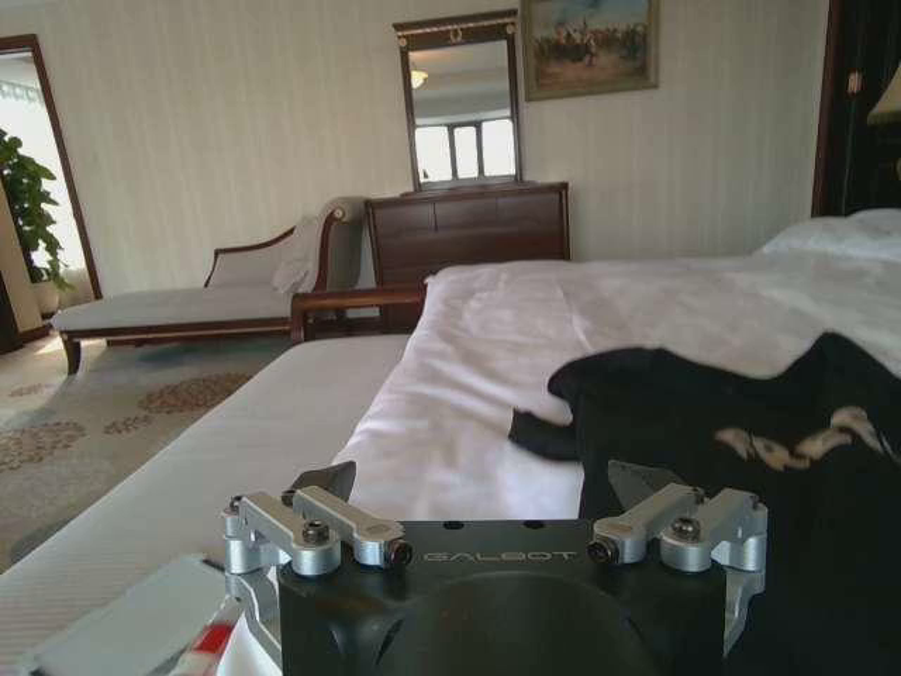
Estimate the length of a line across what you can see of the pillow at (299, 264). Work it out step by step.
True size ≈ 46.3 cm
Opposite edges: (287, 293), (319, 221)
Size in the image = √((319 − 287)² + (293 − 221)²) = 79 px
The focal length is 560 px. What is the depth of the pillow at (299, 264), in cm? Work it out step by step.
Depth = focal length × true size ÷ size in the image = 560 × 46.3 ÷ 79 = 328.2 cm
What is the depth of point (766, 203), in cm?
344.7
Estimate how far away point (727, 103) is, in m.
3.322
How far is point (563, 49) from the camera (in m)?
3.301
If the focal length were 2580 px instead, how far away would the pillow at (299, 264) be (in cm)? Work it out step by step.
Depth = focal length × true size ÷ size in the image = 2580 × 46.3 ÷ 79 = 1512.1 cm
